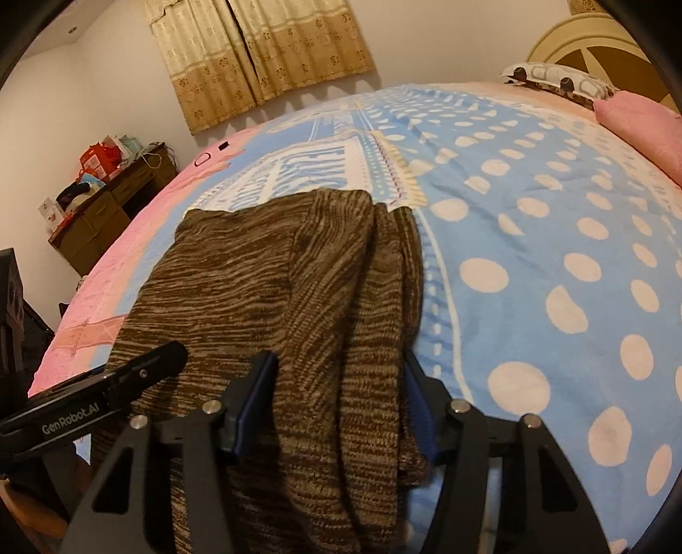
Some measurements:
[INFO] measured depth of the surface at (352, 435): 7.8 cm
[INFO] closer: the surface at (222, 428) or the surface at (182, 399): The surface at (222, 428)
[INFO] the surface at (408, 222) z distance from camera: 16.6 cm
